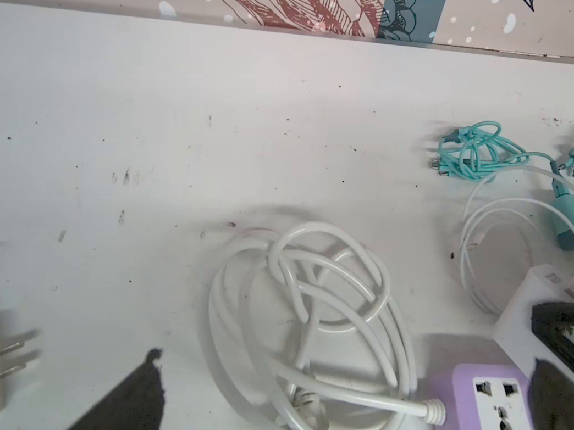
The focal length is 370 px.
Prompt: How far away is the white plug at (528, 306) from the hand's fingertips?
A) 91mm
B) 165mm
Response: B

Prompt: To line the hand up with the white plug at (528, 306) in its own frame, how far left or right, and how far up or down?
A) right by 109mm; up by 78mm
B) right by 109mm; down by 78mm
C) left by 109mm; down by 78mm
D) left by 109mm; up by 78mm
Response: B

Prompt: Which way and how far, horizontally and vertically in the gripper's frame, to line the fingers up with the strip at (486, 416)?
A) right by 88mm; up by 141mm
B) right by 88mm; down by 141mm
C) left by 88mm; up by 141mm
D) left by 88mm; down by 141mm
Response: B

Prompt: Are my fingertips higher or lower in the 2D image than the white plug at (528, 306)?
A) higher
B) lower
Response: B

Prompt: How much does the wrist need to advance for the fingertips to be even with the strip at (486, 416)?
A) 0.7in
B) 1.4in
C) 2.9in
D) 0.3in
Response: C

